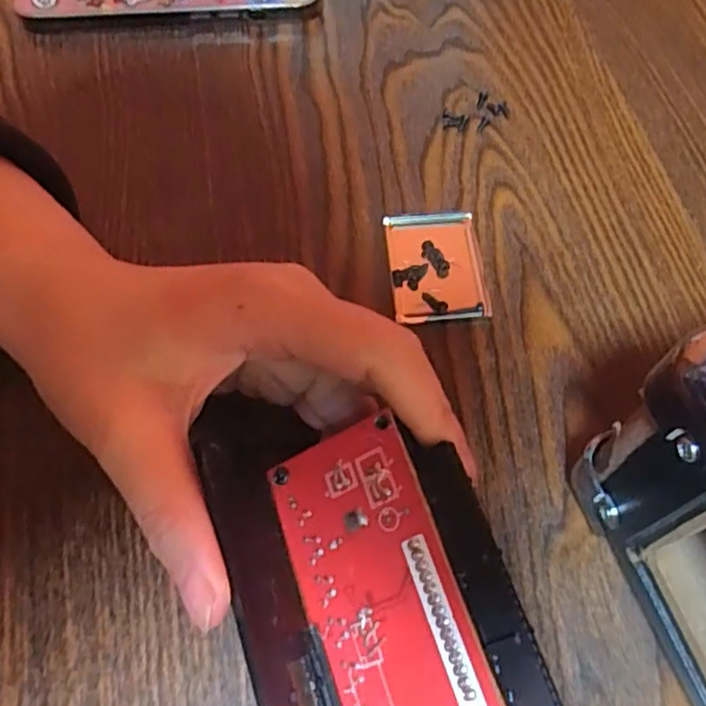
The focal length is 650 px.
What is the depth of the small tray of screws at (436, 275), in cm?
26.8
